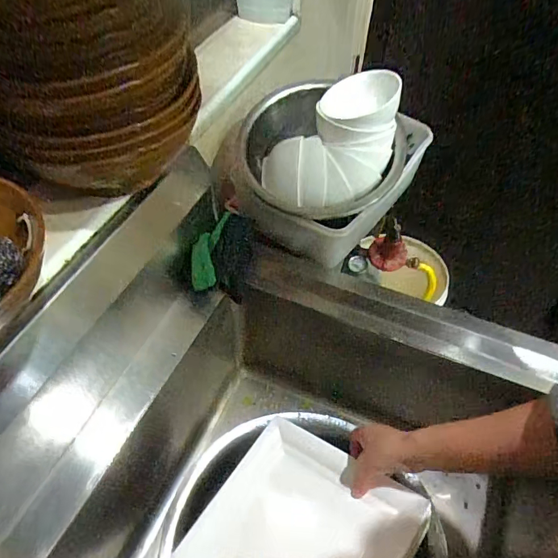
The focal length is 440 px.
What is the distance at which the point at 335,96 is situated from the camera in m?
0.702

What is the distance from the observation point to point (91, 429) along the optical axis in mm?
544

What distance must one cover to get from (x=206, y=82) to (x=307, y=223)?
514mm

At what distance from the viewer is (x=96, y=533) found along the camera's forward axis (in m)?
0.612

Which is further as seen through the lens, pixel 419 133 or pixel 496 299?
pixel 496 299

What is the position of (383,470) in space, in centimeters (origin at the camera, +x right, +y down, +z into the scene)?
(12.3, 22.6, 49.5)

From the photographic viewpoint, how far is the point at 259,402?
2.655 feet

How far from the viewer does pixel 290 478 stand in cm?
57.8

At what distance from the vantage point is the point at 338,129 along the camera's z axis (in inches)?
26.20

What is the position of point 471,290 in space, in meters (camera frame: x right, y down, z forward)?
(0.558, 0.041, 1.312)

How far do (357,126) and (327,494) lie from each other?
1.626 ft

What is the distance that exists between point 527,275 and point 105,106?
1.182 metres

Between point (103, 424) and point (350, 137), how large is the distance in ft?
1.665

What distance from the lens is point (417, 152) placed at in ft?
2.531

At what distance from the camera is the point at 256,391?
821 mm

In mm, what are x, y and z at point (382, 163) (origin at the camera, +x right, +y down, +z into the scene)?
(152, -165, 699)

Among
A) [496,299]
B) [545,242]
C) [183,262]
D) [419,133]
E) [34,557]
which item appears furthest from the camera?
[496,299]

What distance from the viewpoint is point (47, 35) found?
39.9 centimetres

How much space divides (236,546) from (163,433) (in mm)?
260

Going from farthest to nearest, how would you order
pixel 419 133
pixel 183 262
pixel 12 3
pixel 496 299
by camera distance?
pixel 496 299, pixel 419 133, pixel 183 262, pixel 12 3

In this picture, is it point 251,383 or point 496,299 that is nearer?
point 251,383

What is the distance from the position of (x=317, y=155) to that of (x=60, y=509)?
593mm

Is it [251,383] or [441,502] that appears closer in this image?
[441,502]
